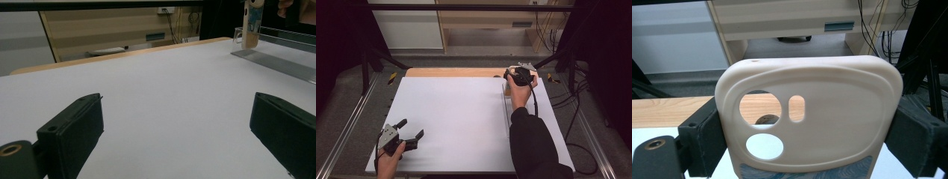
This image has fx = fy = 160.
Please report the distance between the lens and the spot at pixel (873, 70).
~6.6 cm.
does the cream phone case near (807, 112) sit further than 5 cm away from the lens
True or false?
True.
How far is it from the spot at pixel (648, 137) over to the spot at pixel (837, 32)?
~124.8 cm.
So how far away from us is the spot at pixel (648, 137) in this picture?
~26.5 cm.
